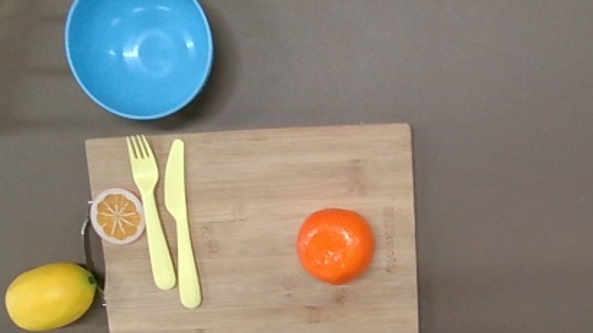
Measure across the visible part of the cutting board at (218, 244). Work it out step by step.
True size ≈ 32.2 cm
Opposite edges: (103, 249), (414, 236)
Size in the image = √((414 − 103)² + (249 − 236)²) = 311 px
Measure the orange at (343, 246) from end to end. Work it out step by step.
True size ≈ 7.2 cm
Opposite edges: (297, 246), (373, 246)
Size in the image = 373 − 297 = 76 px
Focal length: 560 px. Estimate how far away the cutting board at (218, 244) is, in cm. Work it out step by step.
Distance = focal length × true size / size in the image = 560 × 32.2 / 311 = 58.0 cm
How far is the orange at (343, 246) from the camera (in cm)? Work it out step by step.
Distance = focal length × true size / size in the image = 560 × 7.2 / 76 = 53.1 cm
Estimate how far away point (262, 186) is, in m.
0.57
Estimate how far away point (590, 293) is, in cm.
59.9
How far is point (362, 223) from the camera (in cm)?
53.6
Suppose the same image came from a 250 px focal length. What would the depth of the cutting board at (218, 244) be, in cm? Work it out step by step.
Distance = focal length × true size / size in the image = 250 × 32.2 / 311 = 25.9 cm
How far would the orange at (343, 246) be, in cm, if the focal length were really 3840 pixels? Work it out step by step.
Distance = focal length × true size / size in the image = 3840 × 7.2 / 76 = 363.8 cm
